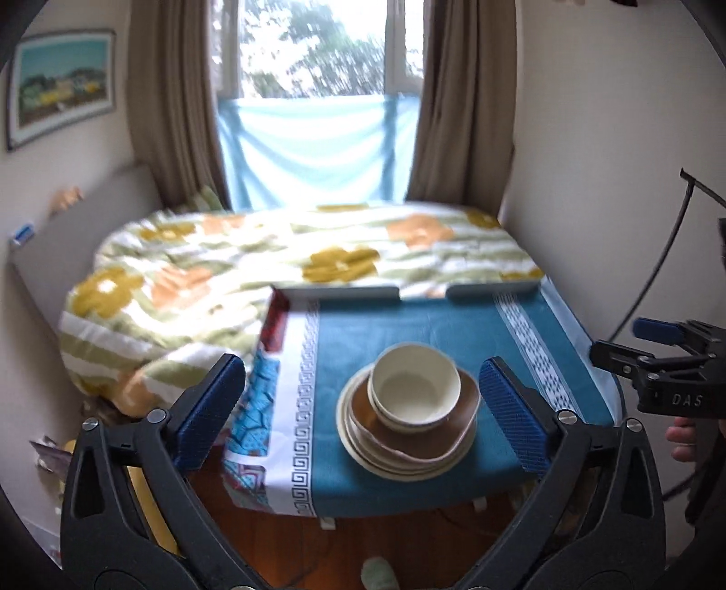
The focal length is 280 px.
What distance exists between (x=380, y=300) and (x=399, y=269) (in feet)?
1.324

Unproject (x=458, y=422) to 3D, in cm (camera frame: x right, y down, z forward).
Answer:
(11.6, 17.5, 29.5)

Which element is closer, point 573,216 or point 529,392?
point 529,392

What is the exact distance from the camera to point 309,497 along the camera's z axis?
28.0 cm

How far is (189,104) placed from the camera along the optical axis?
1.108 meters

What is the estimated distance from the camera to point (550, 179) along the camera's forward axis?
103.0 centimetres

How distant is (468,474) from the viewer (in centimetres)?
30.0

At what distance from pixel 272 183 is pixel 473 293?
4.708ft

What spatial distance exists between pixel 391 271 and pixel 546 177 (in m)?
0.895

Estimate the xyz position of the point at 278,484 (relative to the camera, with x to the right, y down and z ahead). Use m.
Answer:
(-0.113, 0.272, 0.285)

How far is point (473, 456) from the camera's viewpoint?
32.2cm

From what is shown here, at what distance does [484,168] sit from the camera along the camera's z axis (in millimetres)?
1421

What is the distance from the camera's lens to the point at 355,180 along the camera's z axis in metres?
1.649

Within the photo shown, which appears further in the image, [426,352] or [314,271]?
[314,271]

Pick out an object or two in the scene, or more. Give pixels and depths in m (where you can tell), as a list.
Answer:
- table [408,327]: 0.542 m
- cream bowl [415,387]: 0.360 m
- flowered quilt [282,272]: 0.977 m
- window [313,49]
- brown dish [376,419]: 0.312 m

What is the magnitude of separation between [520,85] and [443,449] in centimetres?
167.8

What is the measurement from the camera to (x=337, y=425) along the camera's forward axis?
33.9 cm

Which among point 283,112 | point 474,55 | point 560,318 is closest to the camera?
point 560,318
